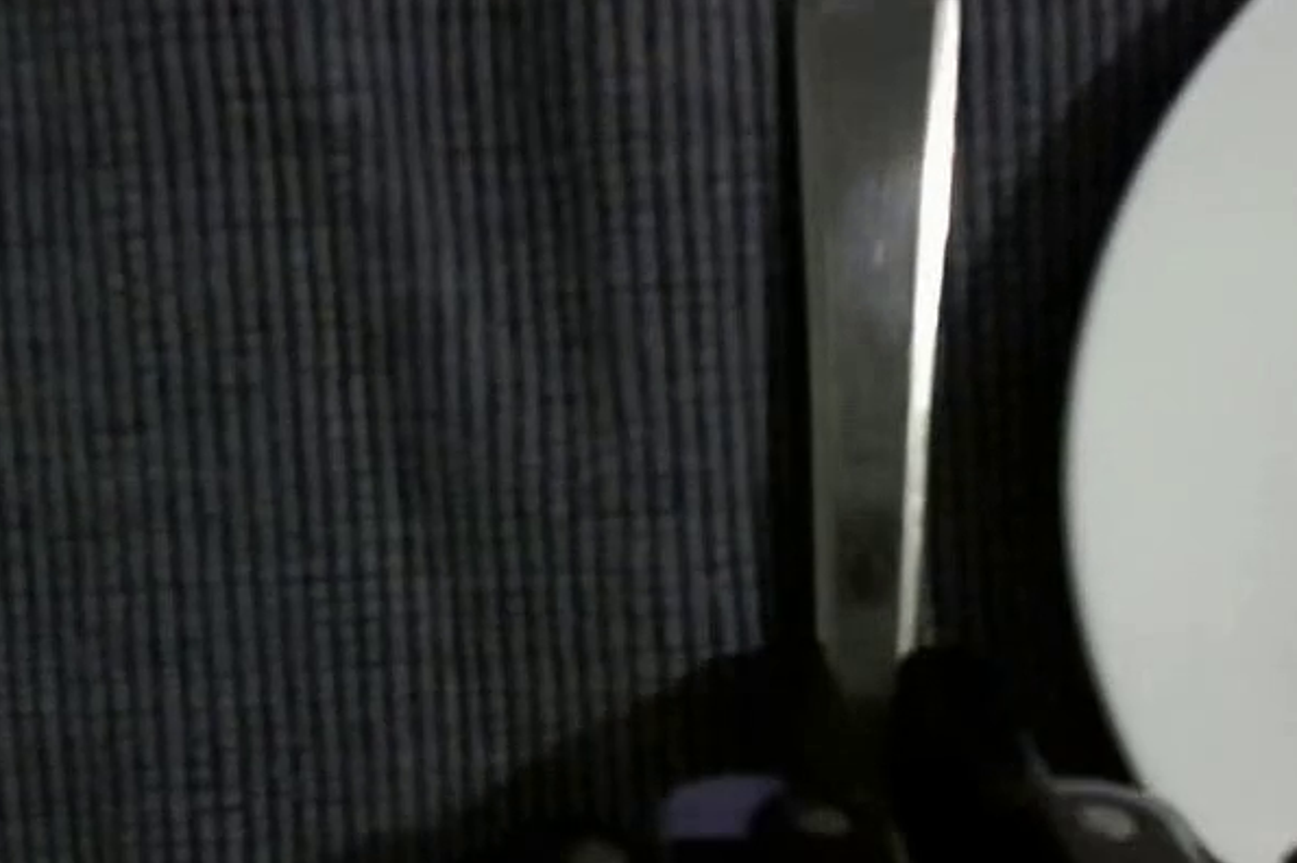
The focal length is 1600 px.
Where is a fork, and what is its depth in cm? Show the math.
Location: (875, 286)
Opposite edges: (801, 335), (938, 335)
Apparent size = 938 − 801 = 137 px
True size ≈ 1.4 cm
Distance = focal length × true size ÷ apparent size = 1600 × 1.4 ÷ 137 = 16.4 cm
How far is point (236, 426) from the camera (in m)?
0.171
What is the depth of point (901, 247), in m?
0.167
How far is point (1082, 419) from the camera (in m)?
0.159
